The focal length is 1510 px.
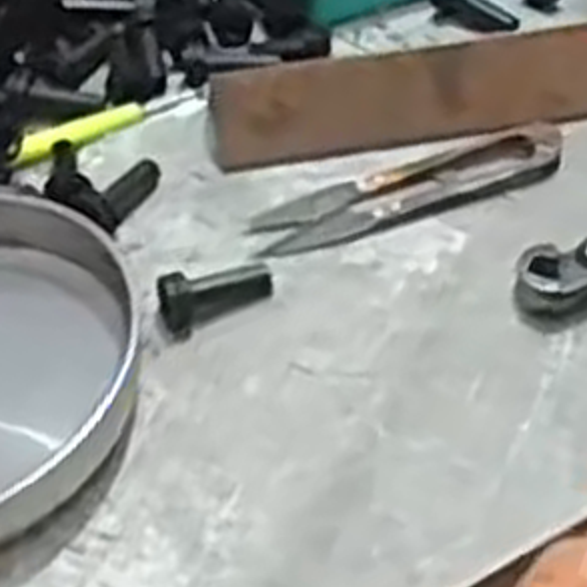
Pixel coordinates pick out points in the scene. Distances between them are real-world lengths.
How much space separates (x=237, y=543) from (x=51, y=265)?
0.135 metres

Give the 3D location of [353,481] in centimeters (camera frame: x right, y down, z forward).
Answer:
(1.9, 5.8, 47.1)

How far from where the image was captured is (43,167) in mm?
580

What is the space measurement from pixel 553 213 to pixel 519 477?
116 mm

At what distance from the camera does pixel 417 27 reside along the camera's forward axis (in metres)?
0.632

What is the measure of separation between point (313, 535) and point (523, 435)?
0.239 ft

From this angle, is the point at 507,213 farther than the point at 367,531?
Yes

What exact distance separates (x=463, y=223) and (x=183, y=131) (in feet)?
0.387

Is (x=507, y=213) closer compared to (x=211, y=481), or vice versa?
(x=211, y=481)

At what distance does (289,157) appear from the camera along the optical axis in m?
0.575

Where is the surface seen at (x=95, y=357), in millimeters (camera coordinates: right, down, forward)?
(-67, 21, 526)

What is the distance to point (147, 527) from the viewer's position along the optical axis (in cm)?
46.6

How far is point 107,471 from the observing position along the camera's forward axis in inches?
18.95

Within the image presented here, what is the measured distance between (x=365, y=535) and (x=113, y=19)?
0.898ft

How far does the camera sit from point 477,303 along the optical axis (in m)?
0.520

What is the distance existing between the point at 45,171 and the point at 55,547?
0.554 feet

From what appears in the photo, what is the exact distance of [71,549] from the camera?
464mm

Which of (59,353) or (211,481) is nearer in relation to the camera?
(211,481)

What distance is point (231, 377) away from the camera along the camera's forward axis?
0.504 m

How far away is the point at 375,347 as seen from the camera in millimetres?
508

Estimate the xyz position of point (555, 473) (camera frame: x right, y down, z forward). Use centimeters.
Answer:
(8.0, 5.5, 46.4)
